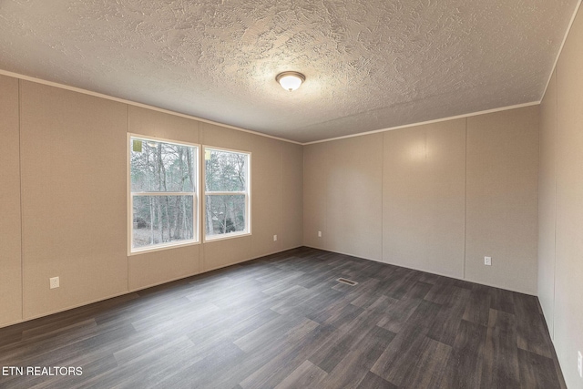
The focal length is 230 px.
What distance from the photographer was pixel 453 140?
3.70 metres

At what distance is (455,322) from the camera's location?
2.49 meters

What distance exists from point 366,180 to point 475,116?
6.42 ft

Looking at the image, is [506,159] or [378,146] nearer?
[506,159]

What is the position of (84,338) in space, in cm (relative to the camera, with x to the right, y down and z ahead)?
(-194, 135, 218)

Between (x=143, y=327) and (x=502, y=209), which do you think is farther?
(x=502, y=209)

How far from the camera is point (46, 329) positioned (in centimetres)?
232

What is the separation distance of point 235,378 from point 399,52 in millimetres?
2908

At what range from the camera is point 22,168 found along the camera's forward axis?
2453 mm

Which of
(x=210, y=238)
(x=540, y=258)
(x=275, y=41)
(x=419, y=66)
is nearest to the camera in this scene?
(x=275, y=41)

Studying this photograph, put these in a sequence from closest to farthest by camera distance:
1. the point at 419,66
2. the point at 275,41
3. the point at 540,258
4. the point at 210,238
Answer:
the point at 275,41 < the point at 419,66 < the point at 540,258 < the point at 210,238

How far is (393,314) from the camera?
2.64 meters

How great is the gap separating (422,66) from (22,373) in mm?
4194

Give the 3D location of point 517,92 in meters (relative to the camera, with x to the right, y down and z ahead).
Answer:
(2.69, -1.21, 2.76)

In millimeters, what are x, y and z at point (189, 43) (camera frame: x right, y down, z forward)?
(-826, -1218, 1877)

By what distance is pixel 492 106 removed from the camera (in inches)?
127

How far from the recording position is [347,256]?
16.2 feet

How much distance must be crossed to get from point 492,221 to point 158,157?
498cm

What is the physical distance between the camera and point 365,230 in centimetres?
476

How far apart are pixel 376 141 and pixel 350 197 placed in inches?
49.1

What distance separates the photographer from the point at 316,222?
221 inches

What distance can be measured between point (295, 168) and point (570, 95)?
14.5 feet

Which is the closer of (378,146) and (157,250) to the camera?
(157,250)
